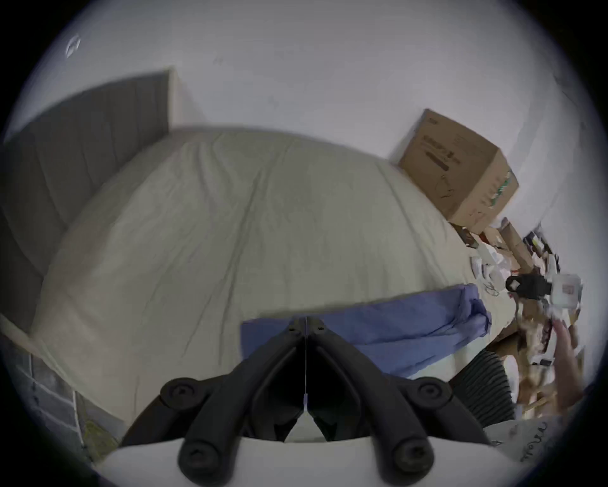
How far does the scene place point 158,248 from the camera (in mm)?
267

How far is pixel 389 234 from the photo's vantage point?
0.479 meters

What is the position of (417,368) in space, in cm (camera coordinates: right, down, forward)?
(20.6, 22.7, 23.4)

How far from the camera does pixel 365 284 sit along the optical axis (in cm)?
33.8

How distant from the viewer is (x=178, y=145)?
0.568 metres

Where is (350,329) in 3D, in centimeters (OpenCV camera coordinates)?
(7.5, 13.8, 26.7)

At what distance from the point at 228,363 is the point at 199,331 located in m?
0.061

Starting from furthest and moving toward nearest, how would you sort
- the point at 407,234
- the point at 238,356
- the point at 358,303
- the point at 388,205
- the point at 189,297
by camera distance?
the point at 388,205, the point at 407,234, the point at 358,303, the point at 189,297, the point at 238,356

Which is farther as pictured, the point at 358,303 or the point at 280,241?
the point at 280,241

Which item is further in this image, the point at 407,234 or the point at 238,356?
the point at 407,234

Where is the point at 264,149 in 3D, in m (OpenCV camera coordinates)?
(-0.165, -0.388, 0.663)

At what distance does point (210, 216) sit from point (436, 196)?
42.67 inches

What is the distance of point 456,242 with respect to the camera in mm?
618

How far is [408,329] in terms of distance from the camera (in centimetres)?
28.6

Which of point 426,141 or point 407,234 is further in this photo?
point 426,141

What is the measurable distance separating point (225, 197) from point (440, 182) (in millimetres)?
1063

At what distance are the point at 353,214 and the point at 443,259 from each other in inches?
13.84

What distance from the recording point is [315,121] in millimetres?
869

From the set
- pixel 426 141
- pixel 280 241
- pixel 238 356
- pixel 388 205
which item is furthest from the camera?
pixel 426 141

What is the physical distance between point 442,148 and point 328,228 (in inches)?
38.00

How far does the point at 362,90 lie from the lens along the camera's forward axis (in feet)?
2.400

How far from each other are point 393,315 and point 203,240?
15.42 inches

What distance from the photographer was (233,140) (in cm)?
68.2
